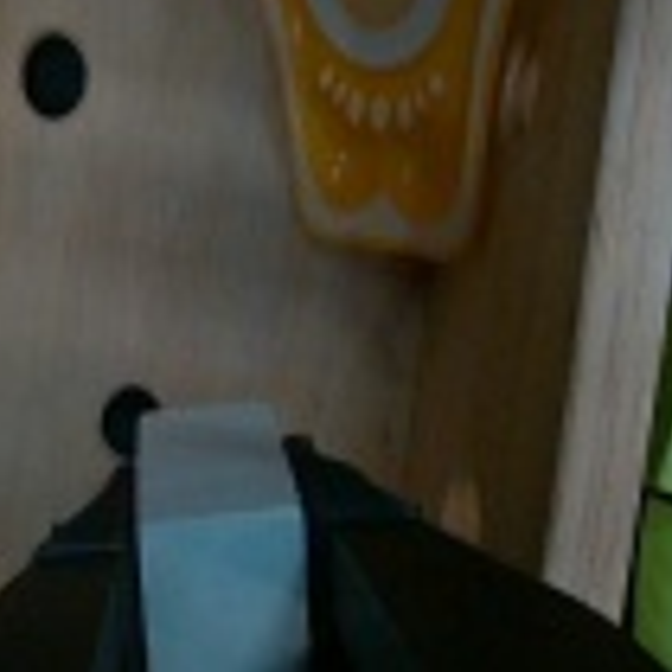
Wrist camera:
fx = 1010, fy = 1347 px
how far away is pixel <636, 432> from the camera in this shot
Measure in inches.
Close to 5.0 inches.
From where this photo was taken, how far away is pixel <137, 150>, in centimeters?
About 16.6 centimeters from the camera.
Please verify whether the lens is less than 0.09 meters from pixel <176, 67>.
Nope
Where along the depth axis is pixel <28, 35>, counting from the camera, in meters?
About 0.159 meters from the camera.
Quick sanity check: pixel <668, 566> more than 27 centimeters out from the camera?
Nope
